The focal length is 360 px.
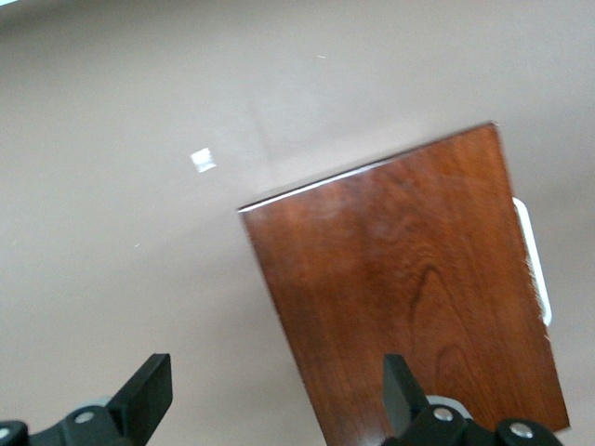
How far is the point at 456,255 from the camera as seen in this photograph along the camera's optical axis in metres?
0.353

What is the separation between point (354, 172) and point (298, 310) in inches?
5.70

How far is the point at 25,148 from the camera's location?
52.2 cm

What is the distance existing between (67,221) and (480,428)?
0.598m

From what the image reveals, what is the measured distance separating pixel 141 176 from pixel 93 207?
3.49 inches

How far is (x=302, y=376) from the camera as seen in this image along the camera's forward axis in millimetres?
367

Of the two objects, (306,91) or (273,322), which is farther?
(273,322)

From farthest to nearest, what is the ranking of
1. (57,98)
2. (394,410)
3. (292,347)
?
(57,98) > (292,347) > (394,410)

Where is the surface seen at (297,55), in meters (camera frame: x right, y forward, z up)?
(-0.005, 0.516, 0.247)

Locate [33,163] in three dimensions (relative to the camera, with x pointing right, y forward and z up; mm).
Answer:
(-394, 526, 94)

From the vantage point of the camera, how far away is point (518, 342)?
1.211 ft

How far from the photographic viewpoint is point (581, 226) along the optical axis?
0.569m

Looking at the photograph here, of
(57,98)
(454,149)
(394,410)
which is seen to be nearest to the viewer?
(394,410)

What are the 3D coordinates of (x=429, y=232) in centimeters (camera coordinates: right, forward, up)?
(12.5, 34.8, -0.5)

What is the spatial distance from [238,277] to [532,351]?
1.282 ft

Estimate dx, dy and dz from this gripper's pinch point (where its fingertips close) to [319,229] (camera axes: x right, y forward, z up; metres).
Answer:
(0.028, 0.180, 0.060)

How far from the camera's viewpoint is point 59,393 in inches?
22.78

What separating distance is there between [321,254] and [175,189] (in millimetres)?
293

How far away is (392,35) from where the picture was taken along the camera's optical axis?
517 millimetres

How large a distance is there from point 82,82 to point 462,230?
21.28 inches

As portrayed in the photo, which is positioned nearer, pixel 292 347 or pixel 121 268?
pixel 292 347

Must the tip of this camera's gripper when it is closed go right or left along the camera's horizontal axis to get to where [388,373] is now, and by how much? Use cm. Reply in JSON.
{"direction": "right", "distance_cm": 4.4}

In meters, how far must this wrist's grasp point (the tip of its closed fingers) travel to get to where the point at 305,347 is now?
0.207

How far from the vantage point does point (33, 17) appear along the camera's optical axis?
1.633 feet

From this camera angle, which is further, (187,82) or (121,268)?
(121,268)

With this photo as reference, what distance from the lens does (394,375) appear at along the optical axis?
12.8cm

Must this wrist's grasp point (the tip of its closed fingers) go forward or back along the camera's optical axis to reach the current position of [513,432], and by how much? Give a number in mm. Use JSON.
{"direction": "back", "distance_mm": 71}
